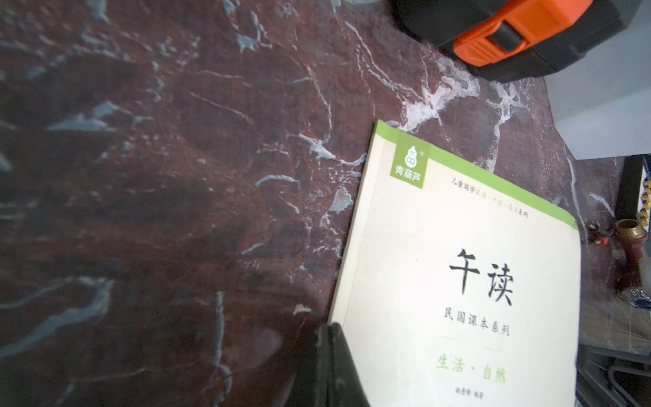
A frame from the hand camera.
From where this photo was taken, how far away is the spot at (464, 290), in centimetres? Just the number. 13.2
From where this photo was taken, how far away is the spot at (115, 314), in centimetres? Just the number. 7.0
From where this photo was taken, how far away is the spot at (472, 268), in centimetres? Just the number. 13.7
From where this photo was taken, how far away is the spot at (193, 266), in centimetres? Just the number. 8.0
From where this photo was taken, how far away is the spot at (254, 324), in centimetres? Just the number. 8.8
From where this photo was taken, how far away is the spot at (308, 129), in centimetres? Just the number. 10.6
